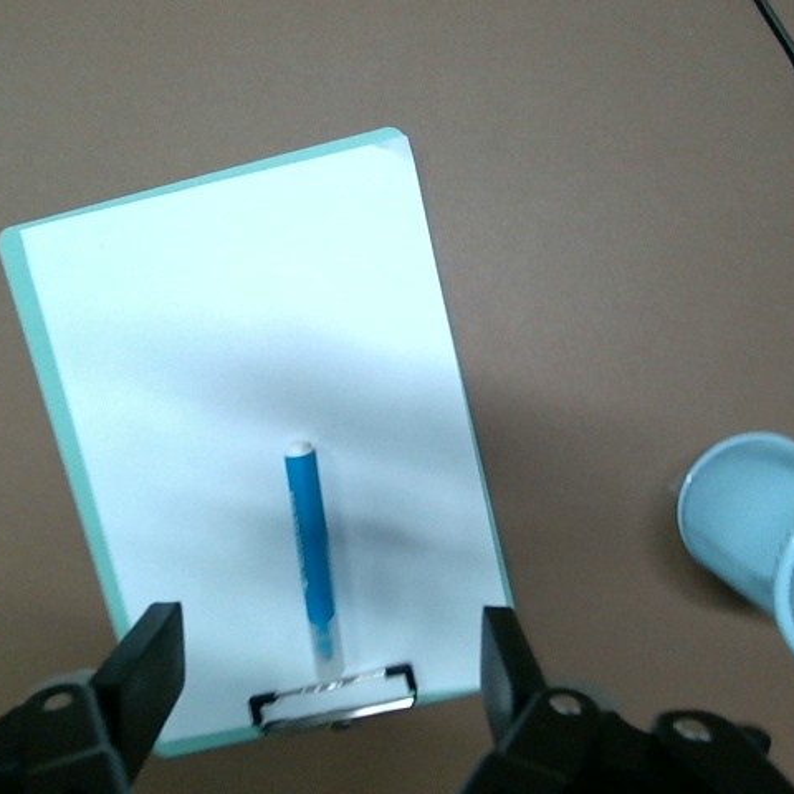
(1) In 3D, how far are the fingertips from the blue marker? Measure in cm.
Solution: 18.2 centimeters.
(2) You're looking through the wrist camera. How would you move to aim straight at the clipboard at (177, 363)? Measure in cm.
Solution: Left: 9.6 centimeters and up: 5.8 centimeters.
(3) remaining fingertip advance to the clipboard? Measure in cm.
Solution: 18.8 centimeters.
